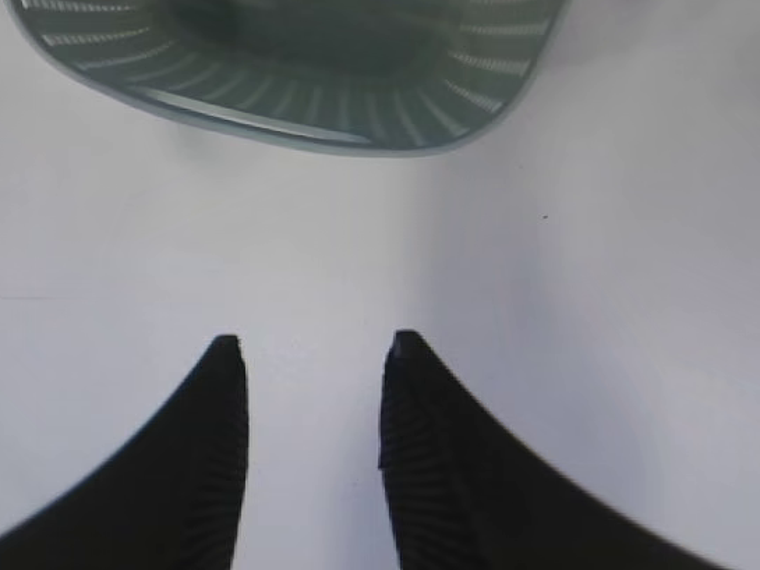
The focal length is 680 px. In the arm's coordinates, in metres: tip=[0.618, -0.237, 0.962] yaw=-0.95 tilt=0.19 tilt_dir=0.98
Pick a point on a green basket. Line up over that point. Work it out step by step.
Green basket: at (274, 110)
Going straight down, the gripper lands at: (329, 173)
Error right in the image ~ -0.017 m
Error up in the image ~ 0.031 m
Image right, in the arm's axes = (cos(yaw), sin(yaw)) = (cos(-0.95), sin(-0.95)) = (0.582, -0.813)
Image up, in the arm's axes = (-sin(yaw), cos(yaw)) = (0.813, 0.582)
Move = error right * image right + error up * image up = -0.017 * (0.582, -0.813) + 0.031 * (0.813, 0.582) = (0.015, 0.032) m
Goal = tip + move = (0.618, -0.237) + (0.015, 0.032) = (0.633, -0.205) m
Length of the move = sqrt(0.015**2 + 0.032**2) = 0.035 m
Lined up before the move (within 0.02 m)? 0.035 >= 0.02, so no
